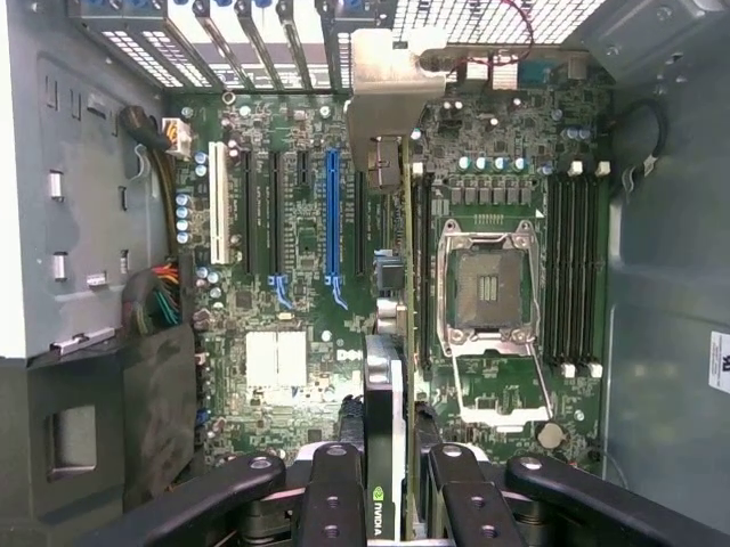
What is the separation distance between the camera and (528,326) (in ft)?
1.112

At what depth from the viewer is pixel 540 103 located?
329mm

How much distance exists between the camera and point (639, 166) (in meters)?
0.302

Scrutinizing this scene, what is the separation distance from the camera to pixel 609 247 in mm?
335

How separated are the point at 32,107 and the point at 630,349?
0.373 metres

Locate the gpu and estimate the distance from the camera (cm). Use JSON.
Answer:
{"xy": [388, 389], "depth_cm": 13.2}

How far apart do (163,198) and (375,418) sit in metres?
0.264

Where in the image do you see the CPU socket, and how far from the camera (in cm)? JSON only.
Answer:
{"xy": [489, 286], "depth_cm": 33.6}

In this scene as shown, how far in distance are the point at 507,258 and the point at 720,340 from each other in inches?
5.43

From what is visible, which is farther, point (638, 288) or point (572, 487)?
point (638, 288)

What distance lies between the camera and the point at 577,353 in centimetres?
33.9

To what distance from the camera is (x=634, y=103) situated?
0.971 ft

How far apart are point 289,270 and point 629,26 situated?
256 millimetres

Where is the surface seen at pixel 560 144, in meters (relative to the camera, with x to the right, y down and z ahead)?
(0.146, -0.100, 0.331)

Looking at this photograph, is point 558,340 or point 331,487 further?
point 558,340

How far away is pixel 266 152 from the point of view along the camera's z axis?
1.075 ft

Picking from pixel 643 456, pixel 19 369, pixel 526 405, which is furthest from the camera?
pixel 526 405

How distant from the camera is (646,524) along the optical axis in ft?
0.251

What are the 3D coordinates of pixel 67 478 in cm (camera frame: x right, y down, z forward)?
(-13.6, 9.1, 20.3)
